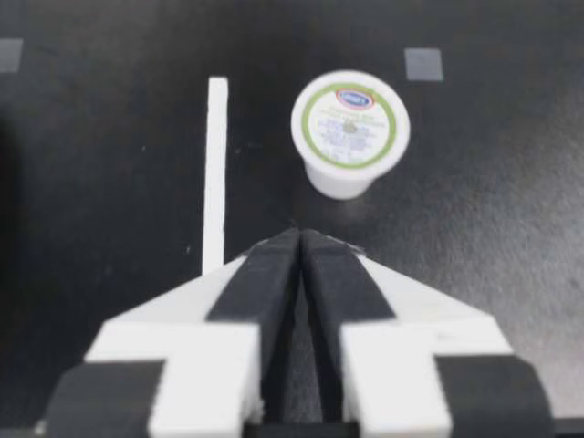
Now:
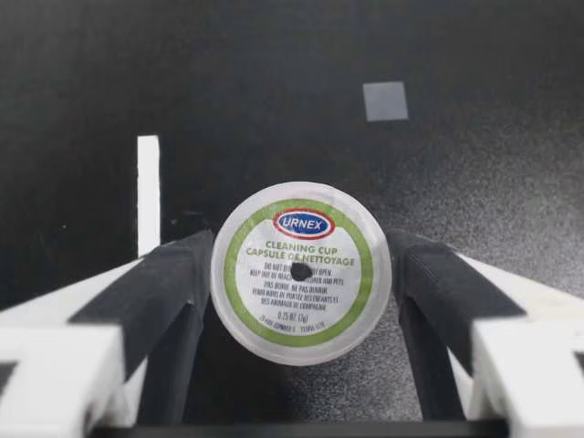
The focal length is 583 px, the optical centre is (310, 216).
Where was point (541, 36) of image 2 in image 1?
[561, 20]
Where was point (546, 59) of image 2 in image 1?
[564, 40]
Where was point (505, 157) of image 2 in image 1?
[525, 118]
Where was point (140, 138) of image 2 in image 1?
[211, 79]
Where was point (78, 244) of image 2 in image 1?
[155, 164]
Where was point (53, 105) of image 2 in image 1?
[137, 47]
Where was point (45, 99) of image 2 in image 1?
[130, 42]
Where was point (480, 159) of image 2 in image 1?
[503, 118]
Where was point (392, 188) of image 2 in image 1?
[427, 137]
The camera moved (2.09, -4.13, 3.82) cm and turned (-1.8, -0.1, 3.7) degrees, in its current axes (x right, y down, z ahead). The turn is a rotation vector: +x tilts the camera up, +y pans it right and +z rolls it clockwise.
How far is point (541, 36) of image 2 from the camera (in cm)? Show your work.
In image 1: (561, 20)
Lens distortion: small
Without the rotation = (561, 20) rotated by (1.8, 0.1, -3.7) degrees = (551, -17)
Disparity in y = -17 - 36 = -53 px
Pixels from centre = -17 - 216 = -233 px
Depth = (focal length * move down - pixels from centre * move ahead) / disparity = (583 * (-4.13) - (-233) * 3.82) / (-53) = (-2407.79 - (-890.06)) / (-53) = -1517.73 / (-53) = 28.6 cm
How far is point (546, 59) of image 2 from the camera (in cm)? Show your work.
In image 1: (564, 40)
Lens distortion: small
Without the rotation = (564, 40) rotated by (1.8, 0.1, -3.7) degrees = (555, 3)
Disparity in y = 3 - 59 = -56 px
Pixels from centre = 3 - 216 = -213 px
Depth = (focal length * move down - pixels from centre * move ahead) / disparity = (583 * (-4.13) - (-213) * 3.82) / (-56) = (-2407.79 - (-813.66)) / (-56) = -1594.13 / (-56) = 28.5 cm
